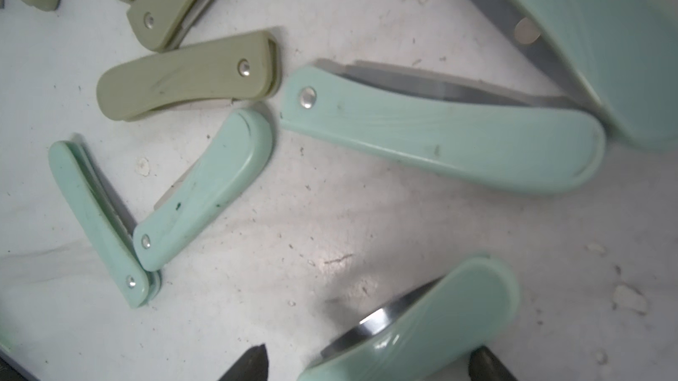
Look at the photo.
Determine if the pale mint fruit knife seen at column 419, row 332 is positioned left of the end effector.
nope
